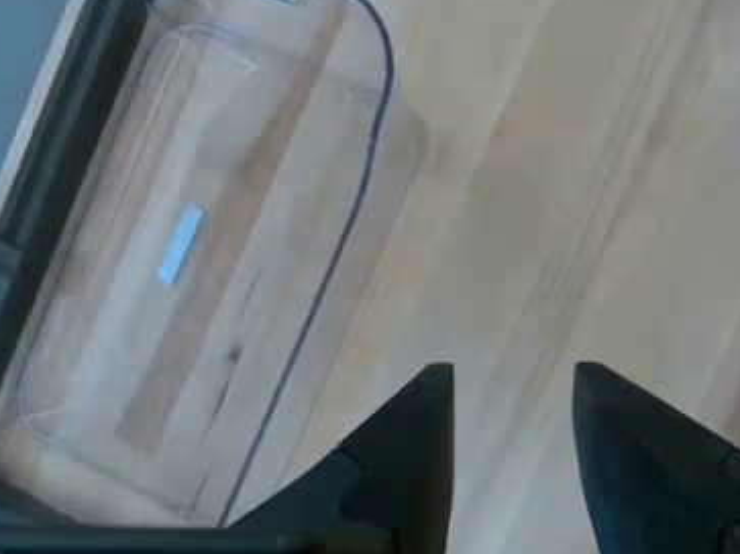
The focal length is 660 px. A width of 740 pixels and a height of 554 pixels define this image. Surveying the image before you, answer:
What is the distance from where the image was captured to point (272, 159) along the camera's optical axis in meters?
0.329

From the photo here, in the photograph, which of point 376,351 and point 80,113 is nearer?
point 376,351

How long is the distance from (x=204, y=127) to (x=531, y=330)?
7.38 inches

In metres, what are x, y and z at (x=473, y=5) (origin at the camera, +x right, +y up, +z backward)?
(0.048, 0.126, -0.302)

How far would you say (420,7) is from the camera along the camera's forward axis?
1.013 feet

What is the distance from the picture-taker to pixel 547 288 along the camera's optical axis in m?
0.293

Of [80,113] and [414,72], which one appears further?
[80,113]

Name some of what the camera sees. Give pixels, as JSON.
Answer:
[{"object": "clear basket", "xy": [194, 255]}]

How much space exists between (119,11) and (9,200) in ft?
0.353

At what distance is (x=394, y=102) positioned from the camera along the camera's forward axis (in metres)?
0.312

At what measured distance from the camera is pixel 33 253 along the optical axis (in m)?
0.352

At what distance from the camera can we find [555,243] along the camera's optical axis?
292mm

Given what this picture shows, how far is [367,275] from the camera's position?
316mm

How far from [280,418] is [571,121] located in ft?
0.646

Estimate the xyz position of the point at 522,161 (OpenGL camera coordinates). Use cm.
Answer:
(7.0, 5.3, -29.6)

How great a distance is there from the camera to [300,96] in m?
0.325

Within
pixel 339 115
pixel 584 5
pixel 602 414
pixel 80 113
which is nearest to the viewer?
pixel 602 414

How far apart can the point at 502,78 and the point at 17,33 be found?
246 mm
